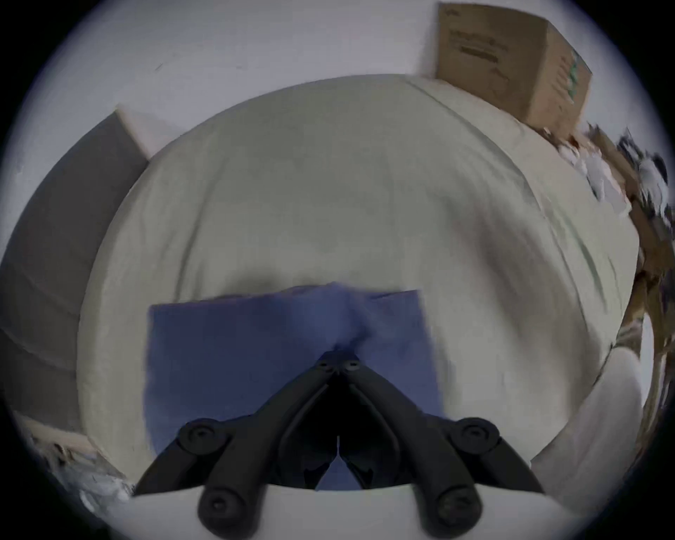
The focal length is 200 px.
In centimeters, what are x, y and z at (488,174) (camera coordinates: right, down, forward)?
(21.4, -13.7, 21.0)

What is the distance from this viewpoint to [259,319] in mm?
150

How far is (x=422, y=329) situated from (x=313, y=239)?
0.12m

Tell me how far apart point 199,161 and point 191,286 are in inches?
13.38

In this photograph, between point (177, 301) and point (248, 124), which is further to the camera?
point (248, 124)

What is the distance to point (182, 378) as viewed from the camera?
130 mm

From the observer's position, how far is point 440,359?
0.12 meters

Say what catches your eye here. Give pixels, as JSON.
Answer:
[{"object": "shirt", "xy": [237, 347]}]

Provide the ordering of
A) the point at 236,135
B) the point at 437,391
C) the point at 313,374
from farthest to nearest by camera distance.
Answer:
the point at 236,135
the point at 437,391
the point at 313,374

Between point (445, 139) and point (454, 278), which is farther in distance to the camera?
point (445, 139)

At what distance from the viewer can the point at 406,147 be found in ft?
0.81

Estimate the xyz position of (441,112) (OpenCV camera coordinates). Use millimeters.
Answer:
(240, -366, 324)

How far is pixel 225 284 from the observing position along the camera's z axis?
17.7 cm

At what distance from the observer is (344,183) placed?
0.22 metres

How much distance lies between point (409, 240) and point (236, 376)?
188mm

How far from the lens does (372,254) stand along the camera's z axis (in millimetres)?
172

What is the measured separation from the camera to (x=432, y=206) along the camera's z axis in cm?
19.0

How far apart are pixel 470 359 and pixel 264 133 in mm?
485
